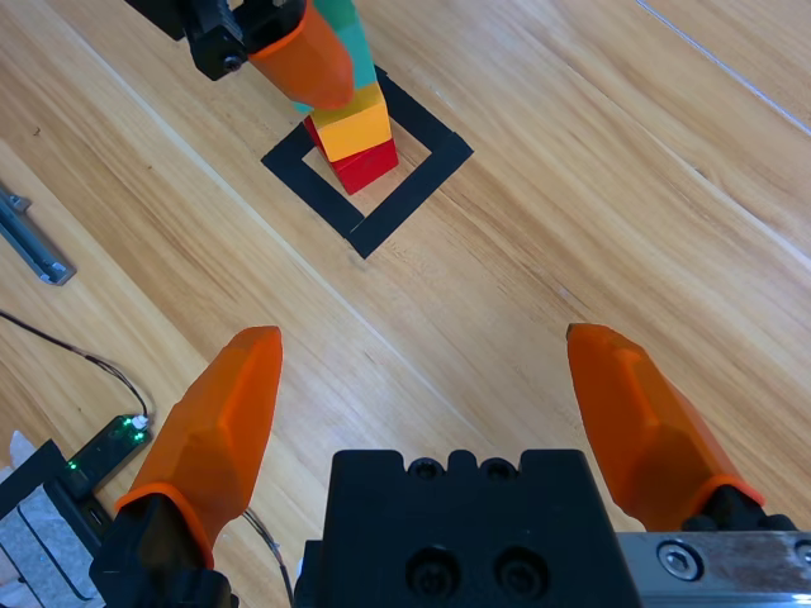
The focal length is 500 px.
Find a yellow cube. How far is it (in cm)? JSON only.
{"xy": [350, 129], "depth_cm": 26.4}
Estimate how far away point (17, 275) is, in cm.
34.0
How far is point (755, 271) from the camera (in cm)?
30.6
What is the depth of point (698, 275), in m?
0.309
